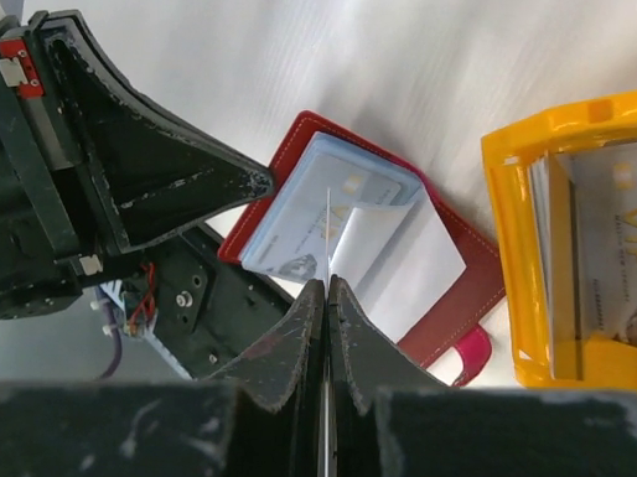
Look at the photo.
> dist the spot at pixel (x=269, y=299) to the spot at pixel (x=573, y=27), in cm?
25.4
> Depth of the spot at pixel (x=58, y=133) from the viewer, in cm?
18.2
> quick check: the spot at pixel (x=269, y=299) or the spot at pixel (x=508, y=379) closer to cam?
spot at pixel (x=508, y=379)
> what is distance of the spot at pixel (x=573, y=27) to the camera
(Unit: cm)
21.3
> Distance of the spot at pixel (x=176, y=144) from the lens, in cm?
22.1
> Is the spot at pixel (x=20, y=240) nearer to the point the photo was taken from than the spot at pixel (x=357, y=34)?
No.
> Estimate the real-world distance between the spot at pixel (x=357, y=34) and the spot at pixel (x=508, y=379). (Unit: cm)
21.4
